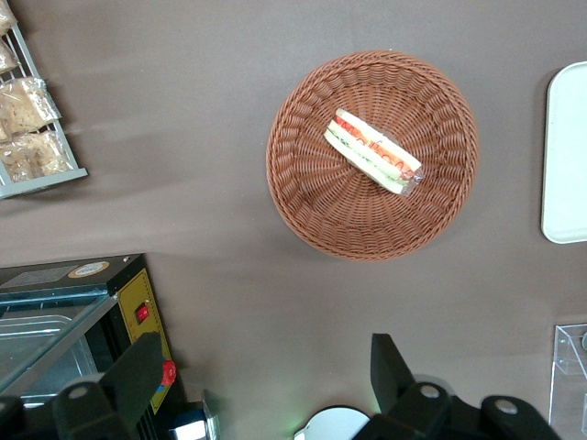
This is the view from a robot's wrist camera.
[request] Range to the tray near <569, 155>? (Unit: centimeters) A rough figure will do.
[reply] Roughly 53 centimetres.
[request] Before I pick it up, is the basket near <303, 192> wider than 60 centimetres?
[reply] nope
[request] How far does the camera sit from the basket near <303, 192>? (Unit: centimeters) A rough figure will do.
[reply] 56 centimetres or so.
